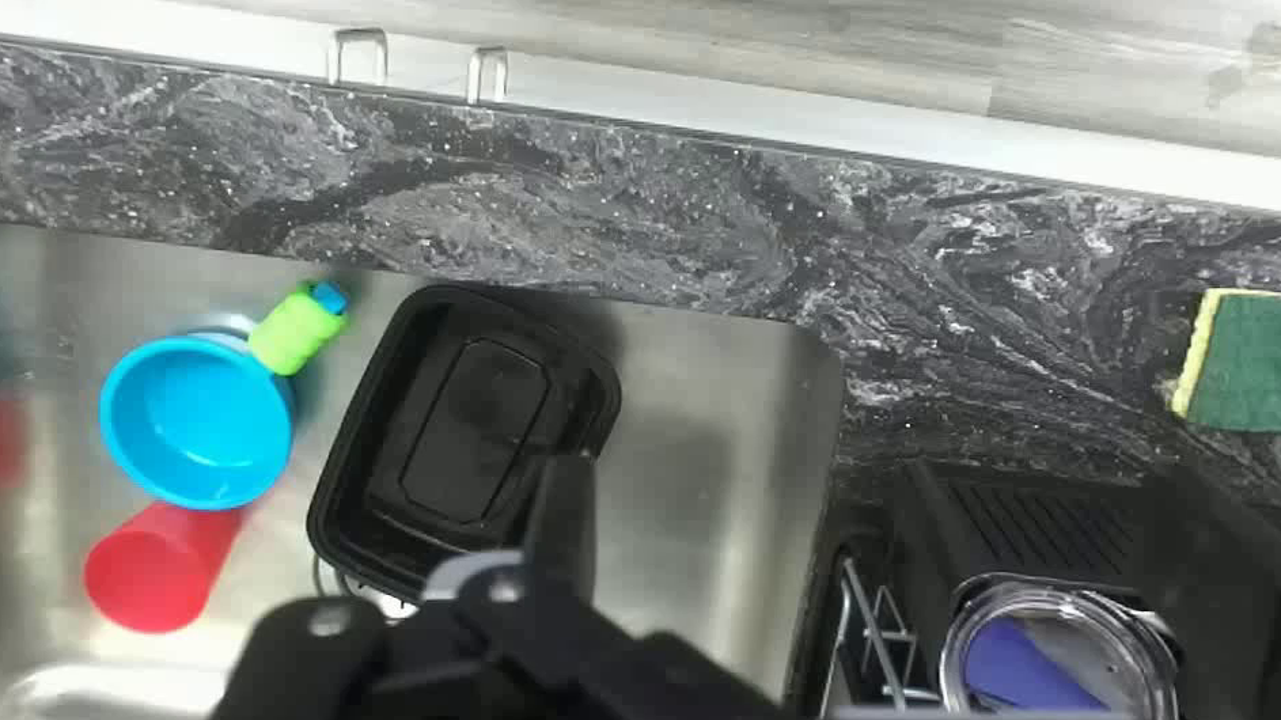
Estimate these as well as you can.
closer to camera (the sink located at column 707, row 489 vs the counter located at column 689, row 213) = the counter
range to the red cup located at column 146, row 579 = 24.9 in
